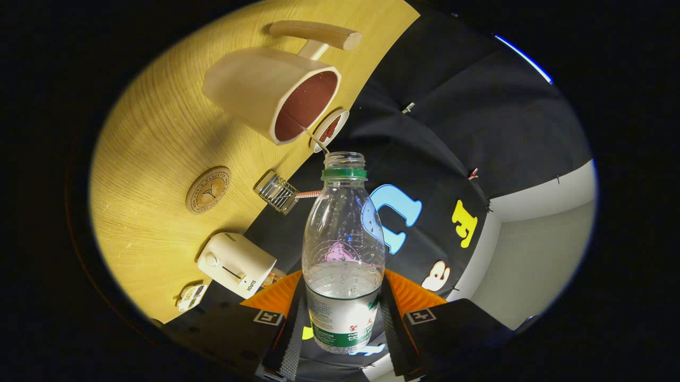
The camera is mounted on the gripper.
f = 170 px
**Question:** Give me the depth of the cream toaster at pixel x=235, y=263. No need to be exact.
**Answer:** about 29 centimetres

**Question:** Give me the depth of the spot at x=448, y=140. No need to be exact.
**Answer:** about 102 centimetres

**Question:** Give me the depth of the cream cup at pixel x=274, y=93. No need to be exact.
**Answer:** about 7 centimetres

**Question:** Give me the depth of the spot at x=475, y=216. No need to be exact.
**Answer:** about 112 centimetres

